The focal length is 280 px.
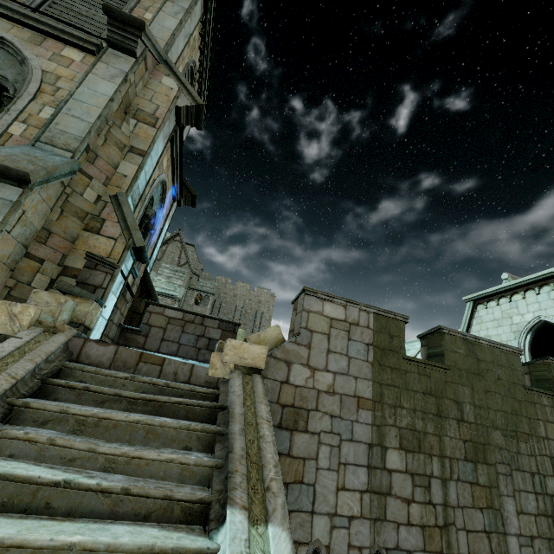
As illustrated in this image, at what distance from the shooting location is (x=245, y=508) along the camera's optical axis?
238 cm

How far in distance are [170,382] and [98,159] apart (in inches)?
203

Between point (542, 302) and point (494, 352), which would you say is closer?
point (494, 352)

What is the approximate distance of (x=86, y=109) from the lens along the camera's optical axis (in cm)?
593

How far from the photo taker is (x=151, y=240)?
9453mm

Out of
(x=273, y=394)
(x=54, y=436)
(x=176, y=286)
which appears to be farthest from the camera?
(x=176, y=286)

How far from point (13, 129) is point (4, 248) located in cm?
269

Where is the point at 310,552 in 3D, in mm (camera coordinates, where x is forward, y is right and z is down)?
(3809, 458, 3791)

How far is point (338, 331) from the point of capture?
5.19 meters

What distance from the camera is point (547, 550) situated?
4.89m

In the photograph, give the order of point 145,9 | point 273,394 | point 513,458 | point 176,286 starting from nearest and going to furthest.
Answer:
1. point 273,394
2. point 513,458
3. point 145,9
4. point 176,286

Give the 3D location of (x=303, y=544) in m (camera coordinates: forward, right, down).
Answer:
(3.84, 0.37, 3.71)

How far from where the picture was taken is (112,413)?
118 inches

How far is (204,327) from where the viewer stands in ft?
25.8

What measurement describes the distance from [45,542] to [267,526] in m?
1.59

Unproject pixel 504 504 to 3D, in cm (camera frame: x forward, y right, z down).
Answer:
(496, 407, 407)

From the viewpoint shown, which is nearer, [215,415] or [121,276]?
[215,415]

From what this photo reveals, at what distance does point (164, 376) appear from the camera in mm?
4047

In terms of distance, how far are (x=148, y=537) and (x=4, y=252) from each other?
185 inches

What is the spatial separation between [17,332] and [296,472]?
4.32 metres

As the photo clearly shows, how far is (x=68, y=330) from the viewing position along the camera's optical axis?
13.0ft

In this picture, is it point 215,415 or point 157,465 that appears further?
point 215,415

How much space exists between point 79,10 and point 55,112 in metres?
5.00
